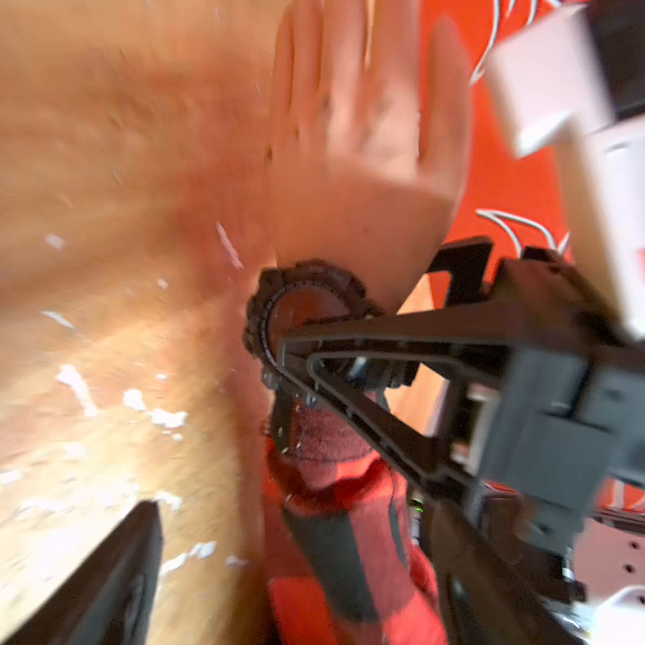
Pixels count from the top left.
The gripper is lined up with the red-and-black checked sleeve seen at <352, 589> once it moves one inch right and four inches down.
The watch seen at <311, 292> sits four inches from the gripper's fingertips.
